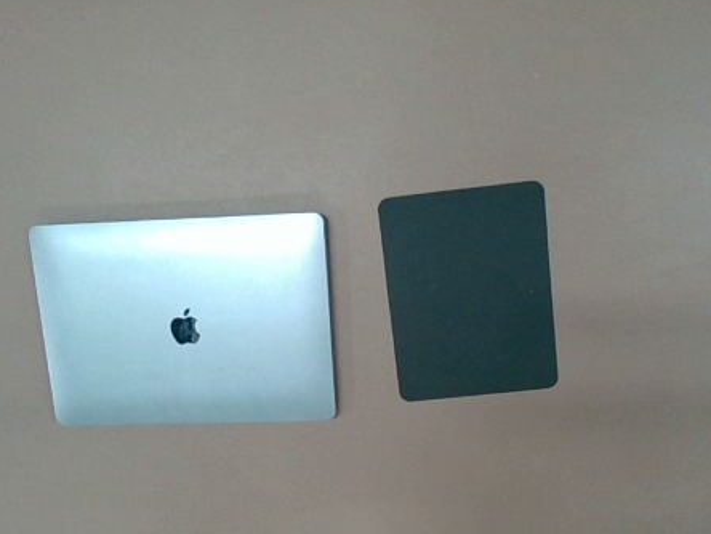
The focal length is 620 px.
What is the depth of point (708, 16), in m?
0.578
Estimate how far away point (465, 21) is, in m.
0.587
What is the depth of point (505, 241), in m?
0.619
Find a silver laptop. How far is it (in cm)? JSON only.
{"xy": [180, 321], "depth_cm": 63.8}
